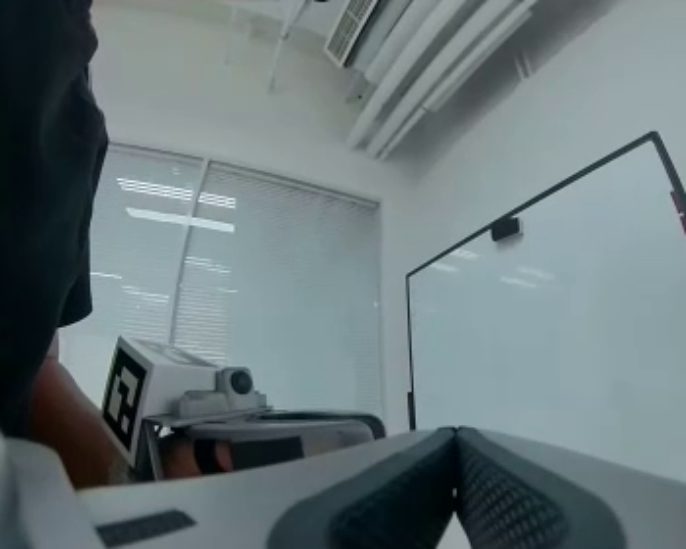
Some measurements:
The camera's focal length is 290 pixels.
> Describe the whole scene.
The camera looks up from a gripper with dark, textured fingers in a white-walled room. A person in dark clothing stands on the left, with an arm near another device that carries a small camera and a black-and-white square marker. Behind them are a window with blinds, a whiteboard with a dark frame, and white pipes along the ceiling.
> In this picture, how far from the camera is the surface at column 336, row 332? Use a full sentence.
The surface at column 336, row 332 sits 1.703 m from the camera.
> Work out how far the surface at column 336, row 332 is from the surface at column 451, row 20. Use a full sentence.
The Euclidean distance from the surface at column 336, row 332 to the surface at column 451, row 20 measures 1.770 m.
> Determine whether the whiteboard at column 569, row 332 is positioned at a distance of less than 0.4 m from the camera. Answer yes or no.
No
> Say how far the whiteboard at column 569, row 332 is from the surface at column 510, row 208. Use a full sentence.
The whiteboard at column 569, row 332 and the surface at column 510, row 208 are 0.808 m apart.
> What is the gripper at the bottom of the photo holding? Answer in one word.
Nothing
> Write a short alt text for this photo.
A low, upward view of a white room with a person in dark clothing beside handheld gripper equipment.
